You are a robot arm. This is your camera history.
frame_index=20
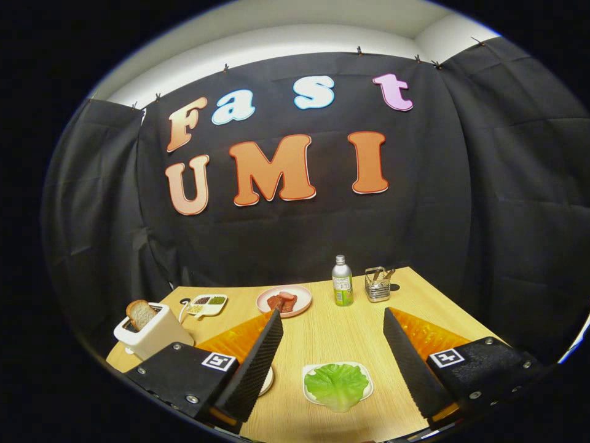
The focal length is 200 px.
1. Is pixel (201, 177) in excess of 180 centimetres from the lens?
No.
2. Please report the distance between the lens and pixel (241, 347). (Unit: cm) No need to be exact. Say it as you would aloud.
Nine centimetres.
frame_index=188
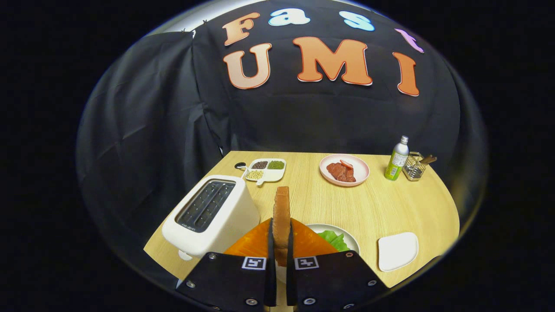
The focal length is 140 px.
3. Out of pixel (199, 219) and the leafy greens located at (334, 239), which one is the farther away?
The leafy greens located at (334, 239).
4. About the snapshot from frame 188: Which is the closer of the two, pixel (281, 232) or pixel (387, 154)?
Pixel (281, 232).
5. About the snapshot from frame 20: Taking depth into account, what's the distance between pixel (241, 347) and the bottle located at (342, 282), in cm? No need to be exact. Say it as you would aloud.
Fifty-two centimetres.
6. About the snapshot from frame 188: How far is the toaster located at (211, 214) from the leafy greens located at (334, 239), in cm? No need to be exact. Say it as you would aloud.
Twenty-seven centimetres.
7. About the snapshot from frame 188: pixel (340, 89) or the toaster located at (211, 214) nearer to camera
The toaster located at (211, 214).
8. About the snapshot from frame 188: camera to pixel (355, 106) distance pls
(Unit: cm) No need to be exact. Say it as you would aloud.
Fifty-nine centimetres.
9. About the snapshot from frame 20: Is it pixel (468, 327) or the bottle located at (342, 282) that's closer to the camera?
Pixel (468, 327).
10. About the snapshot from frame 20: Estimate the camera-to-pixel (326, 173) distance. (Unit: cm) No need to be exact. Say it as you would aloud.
Eighty-one centimetres.
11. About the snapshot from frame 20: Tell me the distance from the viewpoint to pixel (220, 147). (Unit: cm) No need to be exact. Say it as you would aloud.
Eighty-eight centimetres.
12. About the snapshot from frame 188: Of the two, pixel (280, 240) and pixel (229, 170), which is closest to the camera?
Pixel (280, 240).
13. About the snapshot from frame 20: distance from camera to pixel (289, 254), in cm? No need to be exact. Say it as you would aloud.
Ninety centimetres.
